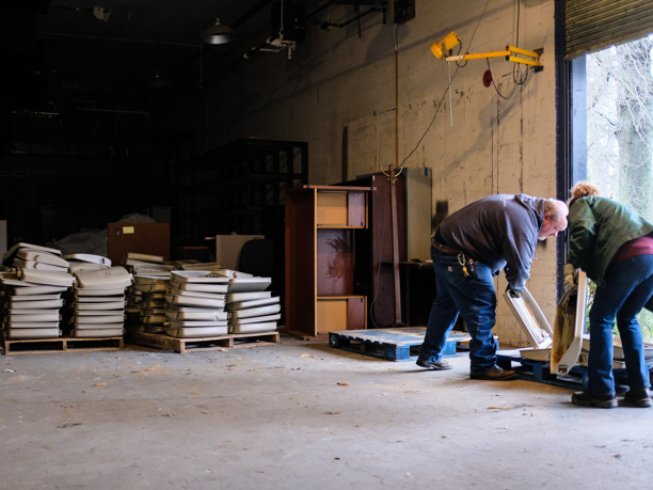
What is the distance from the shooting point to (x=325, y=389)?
17.6ft

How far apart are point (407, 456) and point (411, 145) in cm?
632

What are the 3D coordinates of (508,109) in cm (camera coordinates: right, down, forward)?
(194, -144, 776)

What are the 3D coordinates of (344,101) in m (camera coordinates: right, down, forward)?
(0.27, -2.19, 11.18)

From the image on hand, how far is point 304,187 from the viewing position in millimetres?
8272

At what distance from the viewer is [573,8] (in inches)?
273

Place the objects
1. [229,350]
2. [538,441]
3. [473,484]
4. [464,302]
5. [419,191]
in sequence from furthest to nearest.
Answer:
[419,191]
[229,350]
[464,302]
[538,441]
[473,484]

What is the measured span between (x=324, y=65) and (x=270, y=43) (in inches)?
43.0

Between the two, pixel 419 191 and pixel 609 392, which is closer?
pixel 609 392

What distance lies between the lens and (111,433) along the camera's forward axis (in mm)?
4091

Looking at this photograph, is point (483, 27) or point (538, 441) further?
point (483, 27)

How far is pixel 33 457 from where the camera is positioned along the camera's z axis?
11.9 feet

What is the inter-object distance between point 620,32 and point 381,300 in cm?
387

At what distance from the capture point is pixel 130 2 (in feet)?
41.0

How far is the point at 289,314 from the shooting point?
29.6 feet

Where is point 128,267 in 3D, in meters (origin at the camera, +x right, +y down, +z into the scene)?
(-2.49, 0.28, 9.24)

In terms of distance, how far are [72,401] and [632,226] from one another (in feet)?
12.7

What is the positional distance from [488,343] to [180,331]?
10.6ft

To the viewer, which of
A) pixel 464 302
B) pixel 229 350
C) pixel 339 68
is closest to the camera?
pixel 464 302

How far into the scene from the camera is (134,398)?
5.07 meters

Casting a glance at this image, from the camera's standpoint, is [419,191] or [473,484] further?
[419,191]

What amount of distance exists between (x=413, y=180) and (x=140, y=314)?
3571 mm

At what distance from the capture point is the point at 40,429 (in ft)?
13.8
